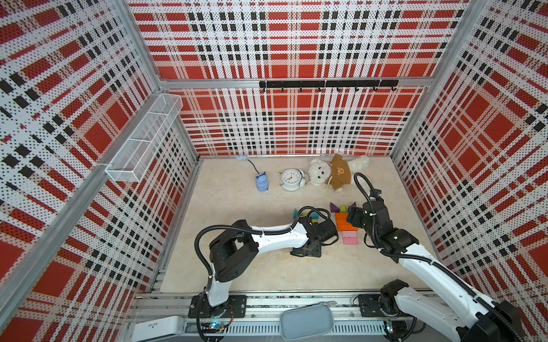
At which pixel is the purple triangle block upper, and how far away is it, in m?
(333, 209), 0.987 m
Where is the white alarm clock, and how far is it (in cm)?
(292, 179), 107.0 cm
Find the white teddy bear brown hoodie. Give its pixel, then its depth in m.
(338, 173), 1.055 m
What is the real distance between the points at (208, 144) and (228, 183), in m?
0.287
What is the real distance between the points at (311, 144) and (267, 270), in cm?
73.9
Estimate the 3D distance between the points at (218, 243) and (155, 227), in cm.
56.6
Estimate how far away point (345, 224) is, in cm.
94.6
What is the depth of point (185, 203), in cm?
105.6
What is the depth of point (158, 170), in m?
0.924
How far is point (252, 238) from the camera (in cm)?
48.8
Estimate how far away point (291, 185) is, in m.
1.059
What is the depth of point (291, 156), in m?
1.300
